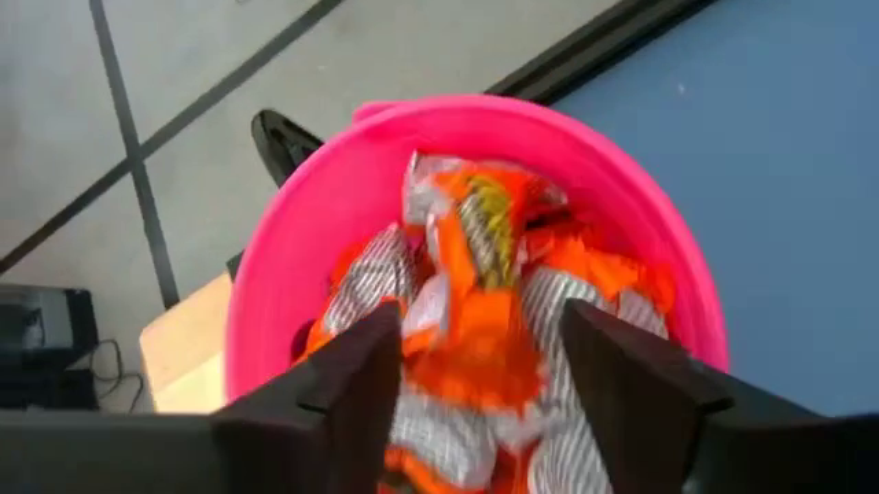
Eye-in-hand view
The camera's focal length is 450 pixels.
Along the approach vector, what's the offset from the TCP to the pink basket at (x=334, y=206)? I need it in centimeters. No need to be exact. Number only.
6
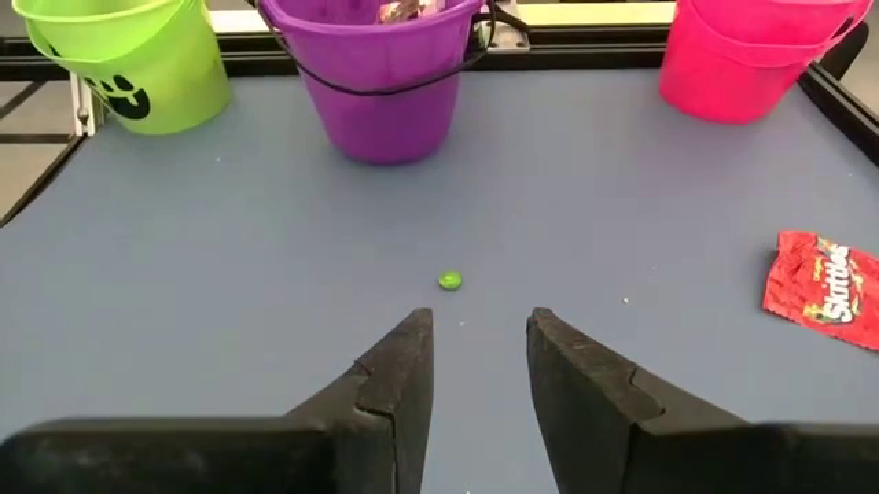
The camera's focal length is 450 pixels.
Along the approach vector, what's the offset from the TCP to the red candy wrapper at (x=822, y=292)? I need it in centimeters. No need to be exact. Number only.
16
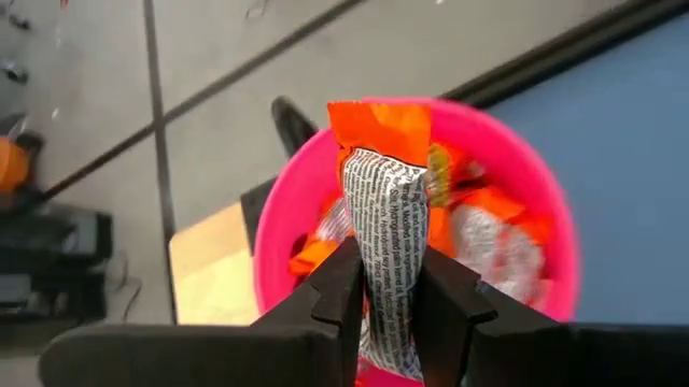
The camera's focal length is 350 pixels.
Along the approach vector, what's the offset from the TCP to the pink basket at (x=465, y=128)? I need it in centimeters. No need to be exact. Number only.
7
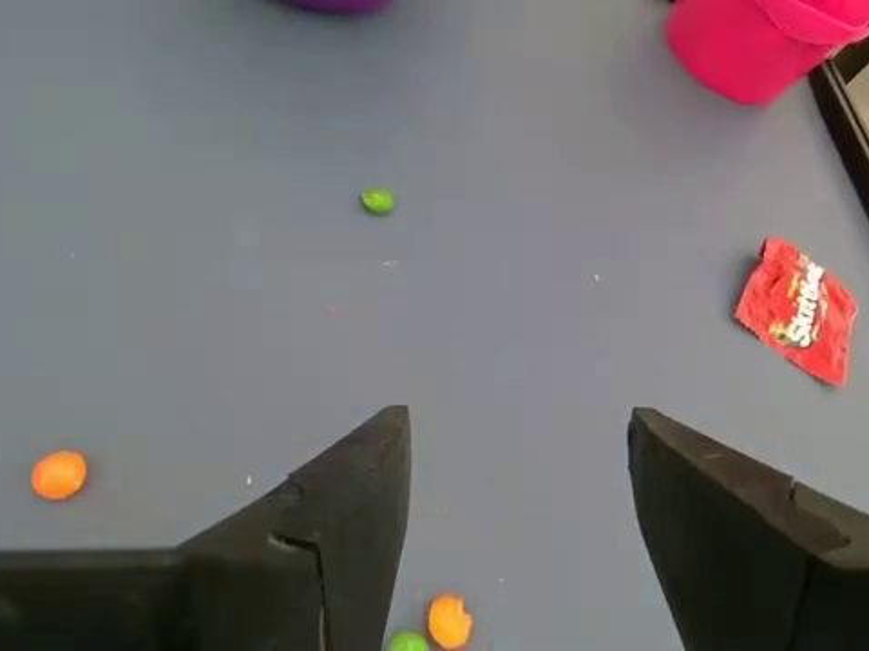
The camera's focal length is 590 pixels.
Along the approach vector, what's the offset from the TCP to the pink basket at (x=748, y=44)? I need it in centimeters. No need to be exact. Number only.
37
